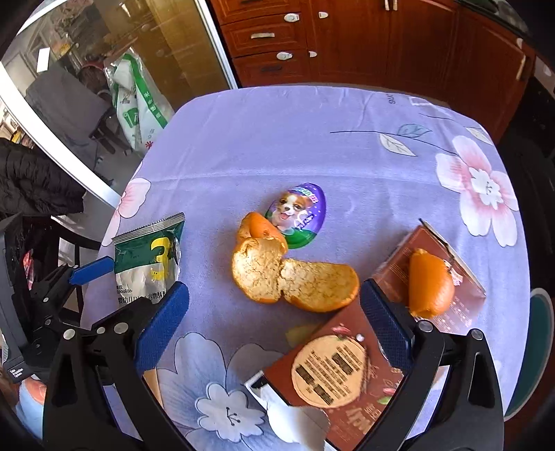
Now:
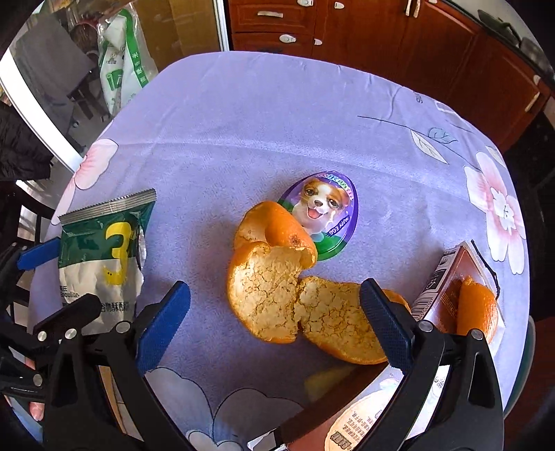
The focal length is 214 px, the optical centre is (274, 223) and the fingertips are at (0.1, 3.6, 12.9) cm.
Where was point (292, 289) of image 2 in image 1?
[276, 268]
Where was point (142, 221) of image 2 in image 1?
[176, 234]
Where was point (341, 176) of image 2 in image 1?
[310, 186]
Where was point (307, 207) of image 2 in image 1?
[280, 212]
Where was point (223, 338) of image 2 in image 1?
[233, 306]
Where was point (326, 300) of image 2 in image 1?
[301, 275]
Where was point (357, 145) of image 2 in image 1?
[328, 157]
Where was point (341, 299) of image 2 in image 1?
[313, 275]
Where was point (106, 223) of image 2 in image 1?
[150, 239]
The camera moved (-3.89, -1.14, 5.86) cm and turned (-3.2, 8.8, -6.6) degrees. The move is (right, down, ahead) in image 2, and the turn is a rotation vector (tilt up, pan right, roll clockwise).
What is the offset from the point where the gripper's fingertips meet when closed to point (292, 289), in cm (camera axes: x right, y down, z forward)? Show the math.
In image 1: (276, 268)
Lens distortion: small
With the camera's turn undone = (276, 268) rotated by (3.2, -8.8, 6.6) degrees = (239, 254)
Disparity in x = 239 - 292 = -53 px
Pixels from centre = 239 - 274 = -35 px
Depth = (focal length × move right - pixels from centre × move ahead) / disparity = (214 × (-3.89) - (-35) × 5.86) / (-53) = (-832.46 - (-205.1)) / (-53) = -627.36 / (-53) = 11.8 cm
Right of the camera = (x - centre x) × depth / focal length = (292 - 274) × 11.8 / 214 = 1.0 cm
Down from the camera = (y - centre y) × depth / focal length = (289 - 223) × 11.8 / 214 = 3.6 cm
From the fingertips = (right, down, depth) - fingertips = (1.0, 3.6, 11.8) - (0.1, 3.6, 12.9) = (0.9, 0.0, -1.1) cm
Between the fingers? yes
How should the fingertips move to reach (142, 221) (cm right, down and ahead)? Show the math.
In image 1: (176, 234)
Lens distortion: large, but it mostly cancels out here
With the camera's turn undone = (176, 234) rotated by (3.2, -8.8, 6.6) degrees = (133, 208)
Disparity in y = 208 - 221 = -13 px
Pixels from centre = 208 - 223 = -15 px
Depth = (focal length × move down - pixels from centre × move ahead) / disparity = (214 × (-1.14) - (-15) × 5.86) / (-13) = (-243.96 - (-87.9)) / (-13) = -156.06 / (-13) = 12.0 cm
Right of the camera ≈ -8.6 cm
Down from the camera ≈ -0.1 cm
From the fingertips = (right, down, depth) - fingertips = (-8.6, -0.1, 12.0) - (0.1, 3.6, 12.9) = (-8.7, -3.7, -0.9) cm
Between the fingers? no
